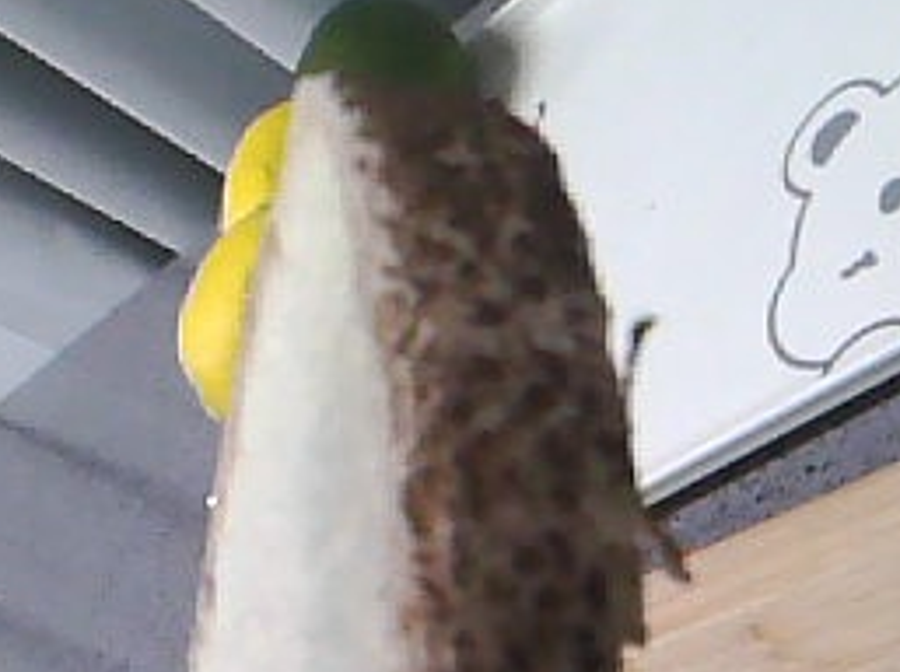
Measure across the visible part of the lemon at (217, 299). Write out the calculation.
Actual size ≈ 6.2 cm
Edge pixels: (198, 396), (233, 225)
Size in the image = √((233 − 198)² + (396 − 225)²) = 175 px
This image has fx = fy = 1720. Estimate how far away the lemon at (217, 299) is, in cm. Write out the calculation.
Depth = focal length × actual size ÷ size in the image = 1720 × 6.2 ÷ 175 = 60.9 cm
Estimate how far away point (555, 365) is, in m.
0.10
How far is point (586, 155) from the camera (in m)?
0.55
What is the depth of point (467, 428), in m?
0.10
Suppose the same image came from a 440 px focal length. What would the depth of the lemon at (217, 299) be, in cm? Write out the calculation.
Depth = focal length × actual size ÷ size in the image = 440 × 6.2 ÷ 175 = 15.6 cm
